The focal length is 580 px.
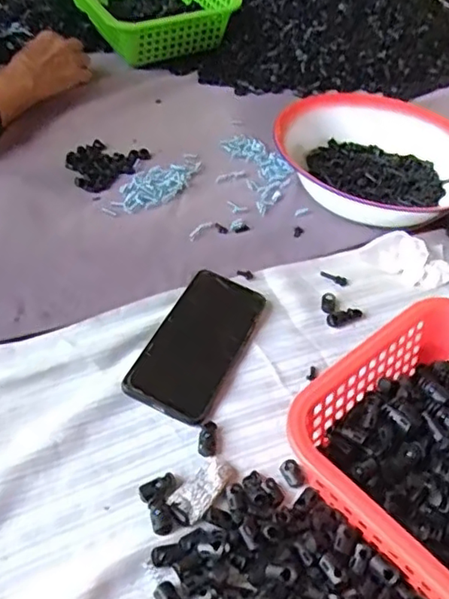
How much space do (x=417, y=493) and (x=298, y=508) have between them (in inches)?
3.42

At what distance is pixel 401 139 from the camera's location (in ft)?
2.484

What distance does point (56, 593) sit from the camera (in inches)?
14.81

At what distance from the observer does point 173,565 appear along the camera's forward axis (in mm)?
394

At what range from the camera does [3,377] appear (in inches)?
19.06

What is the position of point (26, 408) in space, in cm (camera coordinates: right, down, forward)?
(-16.0, 8.8, 47.0)

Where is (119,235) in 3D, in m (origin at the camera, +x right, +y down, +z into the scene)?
(-0.112, -0.069, 0.619)

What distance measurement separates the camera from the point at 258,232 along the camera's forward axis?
0.648 meters

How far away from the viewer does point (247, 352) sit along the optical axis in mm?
528

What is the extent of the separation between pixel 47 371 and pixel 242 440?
0.174 m

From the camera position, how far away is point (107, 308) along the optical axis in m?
0.544

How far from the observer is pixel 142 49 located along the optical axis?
83.9cm

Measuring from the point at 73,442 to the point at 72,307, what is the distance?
0.454 feet

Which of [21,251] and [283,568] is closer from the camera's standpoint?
[283,568]

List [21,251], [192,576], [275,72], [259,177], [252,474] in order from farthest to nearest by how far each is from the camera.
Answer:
[275,72] > [259,177] > [21,251] > [252,474] > [192,576]

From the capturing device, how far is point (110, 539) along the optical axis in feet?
1.339

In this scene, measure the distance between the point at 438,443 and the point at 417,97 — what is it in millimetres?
638

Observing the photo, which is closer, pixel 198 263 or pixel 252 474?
pixel 252 474

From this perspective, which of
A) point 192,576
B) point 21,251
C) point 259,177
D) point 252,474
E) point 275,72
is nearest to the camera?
point 192,576

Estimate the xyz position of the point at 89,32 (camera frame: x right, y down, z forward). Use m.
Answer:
(-0.209, -0.412, 0.889)

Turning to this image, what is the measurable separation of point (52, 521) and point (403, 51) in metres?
0.864

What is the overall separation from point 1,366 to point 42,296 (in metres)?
0.082
